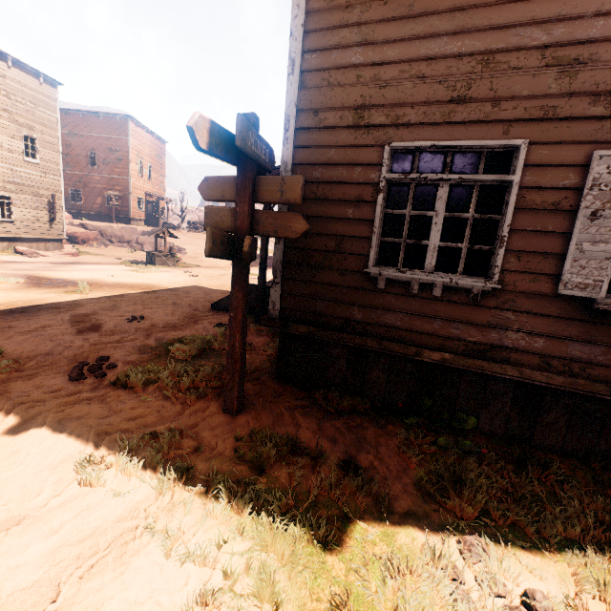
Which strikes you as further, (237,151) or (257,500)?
(237,151)

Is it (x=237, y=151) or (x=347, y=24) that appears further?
(x=347, y=24)

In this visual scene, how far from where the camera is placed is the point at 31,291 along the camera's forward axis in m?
8.99

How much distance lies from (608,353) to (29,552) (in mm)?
5058

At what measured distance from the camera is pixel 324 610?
5.77ft

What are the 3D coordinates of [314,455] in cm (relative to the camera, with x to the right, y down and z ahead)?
(9, 150, 304)

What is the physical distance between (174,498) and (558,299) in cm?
408

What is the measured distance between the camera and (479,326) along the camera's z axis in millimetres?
3506

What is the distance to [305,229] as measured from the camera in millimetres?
3201

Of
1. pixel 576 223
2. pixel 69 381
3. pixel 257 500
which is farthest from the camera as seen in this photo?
pixel 69 381

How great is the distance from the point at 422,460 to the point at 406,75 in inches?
164

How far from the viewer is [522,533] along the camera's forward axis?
2402 mm

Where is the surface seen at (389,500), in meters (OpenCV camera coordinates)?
(0.70, 1.64, 2.57)

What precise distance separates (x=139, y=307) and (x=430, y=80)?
811 cm

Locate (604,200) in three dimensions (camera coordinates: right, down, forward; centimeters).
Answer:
(285, -99, 290)

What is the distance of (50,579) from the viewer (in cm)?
178

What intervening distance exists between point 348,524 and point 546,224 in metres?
3.39

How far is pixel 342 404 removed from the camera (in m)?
3.92

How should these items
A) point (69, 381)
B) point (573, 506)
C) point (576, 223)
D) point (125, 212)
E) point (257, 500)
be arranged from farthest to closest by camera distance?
point (125, 212) > point (69, 381) > point (576, 223) > point (573, 506) > point (257, 500)

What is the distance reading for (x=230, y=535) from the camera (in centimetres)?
213

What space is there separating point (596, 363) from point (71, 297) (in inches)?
443

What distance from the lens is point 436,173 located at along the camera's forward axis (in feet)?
11.8

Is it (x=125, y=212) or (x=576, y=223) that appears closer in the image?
(x=576, y=223)
